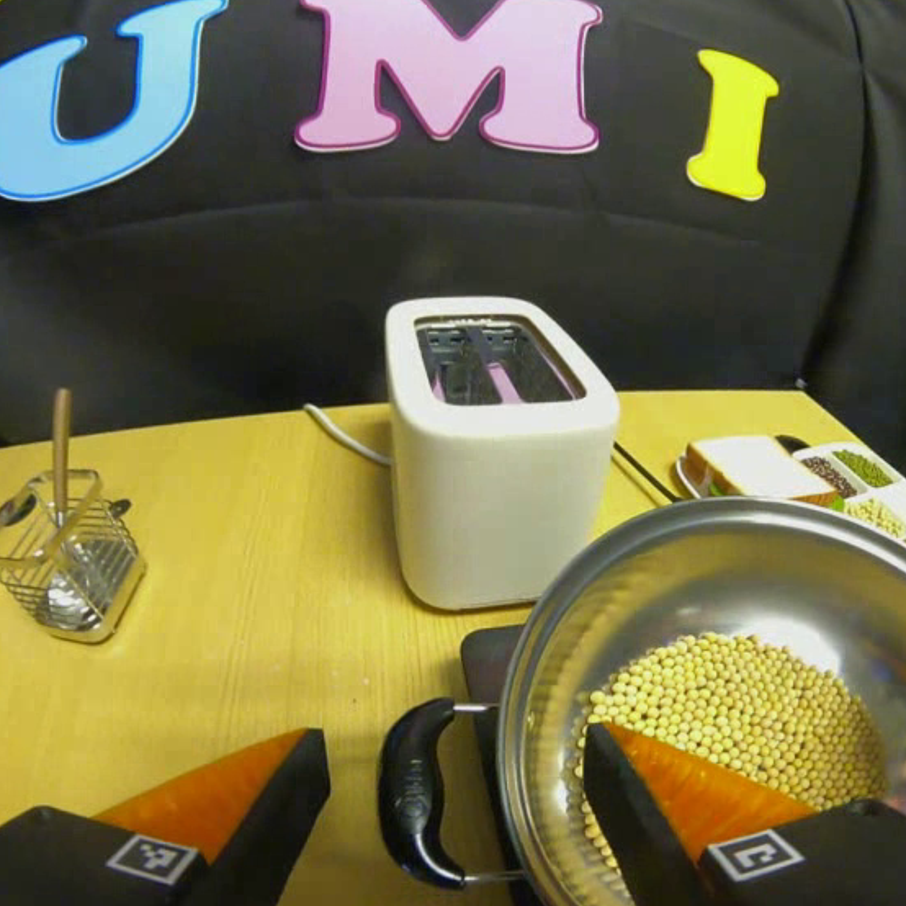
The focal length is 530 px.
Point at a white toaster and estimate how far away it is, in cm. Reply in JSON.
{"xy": [471, 556], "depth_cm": 31.2}
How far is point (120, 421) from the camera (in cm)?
62.2
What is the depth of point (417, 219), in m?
0.539
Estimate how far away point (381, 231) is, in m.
0.541
